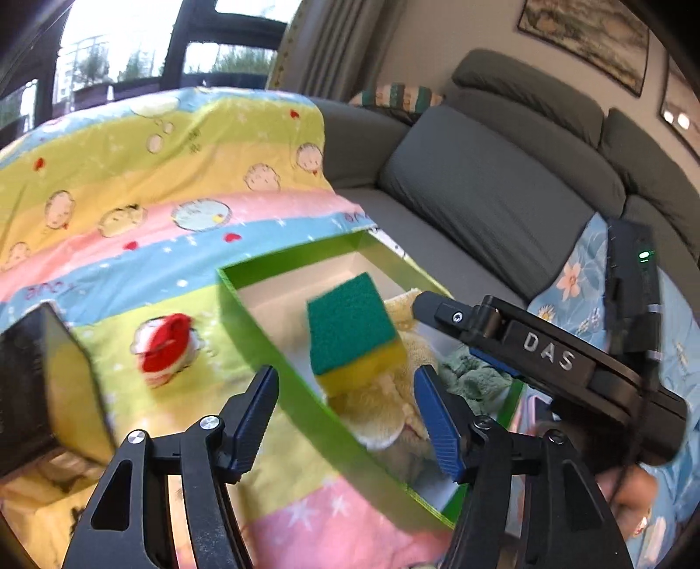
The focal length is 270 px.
I need to know which is nearer the camera, the surface at (288, 82) or the flowered blue cloth at (577, 280). Answer: flowered blue cloth at (577, 280)
farther from camera: the surface at (454, 178) than the striped pillow at (400, 97)? Reply YES or NO. Answer: NO
Checking: how far is the surface at (519, 127) from my camera right now, in centimetres? Just the number. Answer: 54.1
Distance of the surface at (524, 297) from the lens, in centimetres? Just the number. Answer: 53.0
